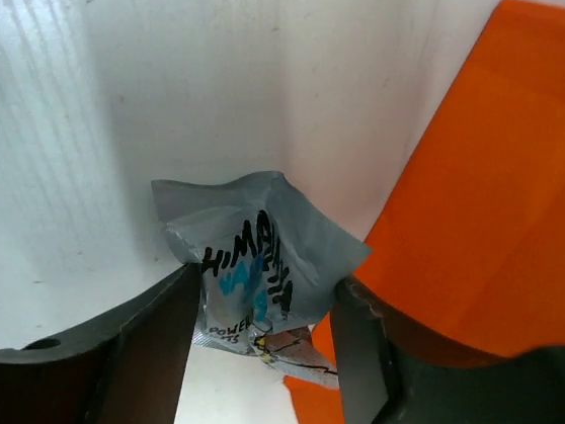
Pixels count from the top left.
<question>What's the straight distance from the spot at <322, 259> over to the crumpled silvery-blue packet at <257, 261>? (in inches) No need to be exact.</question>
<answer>1</answer>
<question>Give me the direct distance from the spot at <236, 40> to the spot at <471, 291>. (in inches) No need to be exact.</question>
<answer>4</answer>
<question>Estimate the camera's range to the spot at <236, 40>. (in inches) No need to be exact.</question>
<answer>5</answer>
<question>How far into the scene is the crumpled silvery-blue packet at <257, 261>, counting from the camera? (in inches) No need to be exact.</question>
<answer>6</answer>
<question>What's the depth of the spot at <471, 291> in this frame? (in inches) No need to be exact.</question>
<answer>5</answer>
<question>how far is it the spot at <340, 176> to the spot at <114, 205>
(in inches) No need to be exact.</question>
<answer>3</answer>
